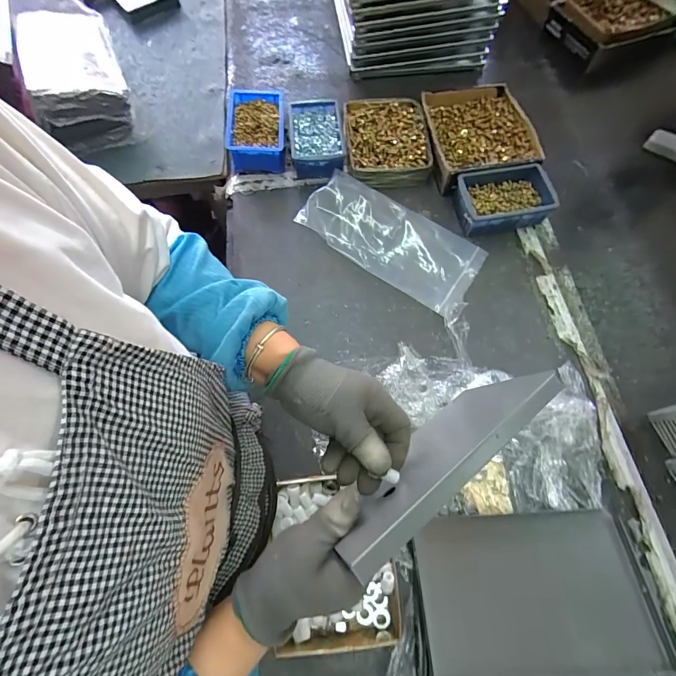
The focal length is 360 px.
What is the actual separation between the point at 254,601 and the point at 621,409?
1.777 ft

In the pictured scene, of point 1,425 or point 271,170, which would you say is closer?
point 1,425

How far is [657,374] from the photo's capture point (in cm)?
54.5

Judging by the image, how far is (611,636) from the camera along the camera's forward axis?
374mm

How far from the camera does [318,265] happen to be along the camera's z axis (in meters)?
0.592

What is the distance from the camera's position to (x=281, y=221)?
636mm

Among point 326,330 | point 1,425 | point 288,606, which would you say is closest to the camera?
point 1,425

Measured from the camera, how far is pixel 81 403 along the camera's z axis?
174 millimetres

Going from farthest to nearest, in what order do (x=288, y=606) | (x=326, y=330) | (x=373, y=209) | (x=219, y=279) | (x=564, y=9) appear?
(x=564, y=9)
(x=373, y=209)
(x=326, y=330)
(x=219, y=279)
(x=288, y=606)

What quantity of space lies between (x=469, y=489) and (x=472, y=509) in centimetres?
2.3

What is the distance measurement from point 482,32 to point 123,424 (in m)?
0.938

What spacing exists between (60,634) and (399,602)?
14.92 inches

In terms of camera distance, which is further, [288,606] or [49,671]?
[288,606]

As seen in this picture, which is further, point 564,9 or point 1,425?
point 564,9

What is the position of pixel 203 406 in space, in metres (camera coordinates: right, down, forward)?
(-0.096, 0.049, 0.254)

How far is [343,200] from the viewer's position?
24.24 inches

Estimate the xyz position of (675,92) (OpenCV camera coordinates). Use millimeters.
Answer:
(737, -538, 787)

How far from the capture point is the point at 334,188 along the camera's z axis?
616 millimetres

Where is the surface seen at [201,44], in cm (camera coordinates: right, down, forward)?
(-31.9, -68.4, 81.9)

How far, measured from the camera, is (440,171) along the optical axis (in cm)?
60.9

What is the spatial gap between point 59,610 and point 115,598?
0.029 m

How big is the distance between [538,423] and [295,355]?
36.8 centimetres

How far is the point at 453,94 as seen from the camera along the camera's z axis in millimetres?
685
